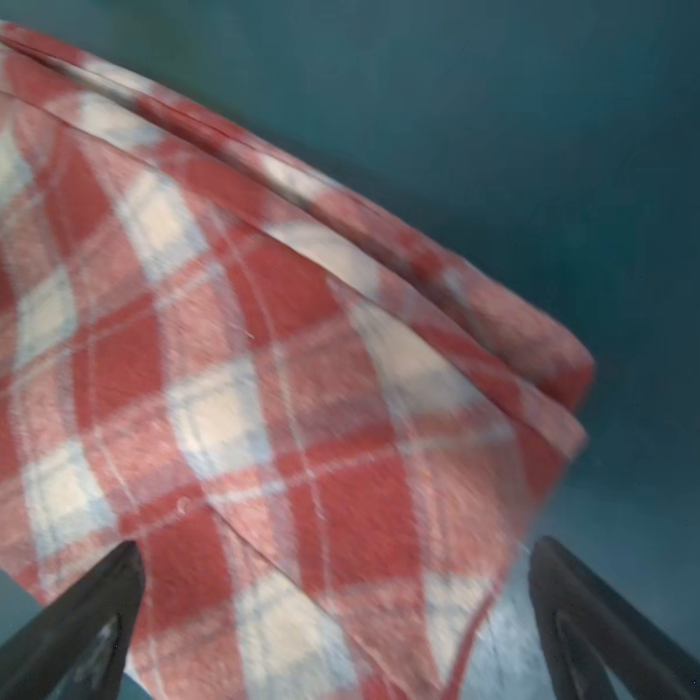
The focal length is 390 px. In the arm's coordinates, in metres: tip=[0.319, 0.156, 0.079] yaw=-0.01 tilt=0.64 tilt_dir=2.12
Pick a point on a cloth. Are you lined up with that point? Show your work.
Cloth: at (149, 343)
Spot straight below the gripper: (375, 506)
Gap right in the picture ~ -0.105 m
Gap up in the picture ~ 0.056 m
Picture right, in the arm's axes = (cos(yaw), sin(yaw)) = (cos(-0.01), sin(-0.01)) = (1.000, -0.010)
Picture up, in the arm's axes = (-sin(yaw), cos(yaw)) = (0.010, 1.000)
Move = gap right * picture right + gap up * picture up = -0.105 * (1.000, -0.010) + 0.056 * (0.010, 1.000) = (-0.104, 0.057) m
New position = tip + move = (0.319, 0.156) + (-0.104, 0.057) = (0.215, 0.213) m
Length of the move = sqrt((-0.104)**2 + 0.057**2) = 0.119 m
Lined up (within 0.02 m)? 0.119 >= 0.02, so no
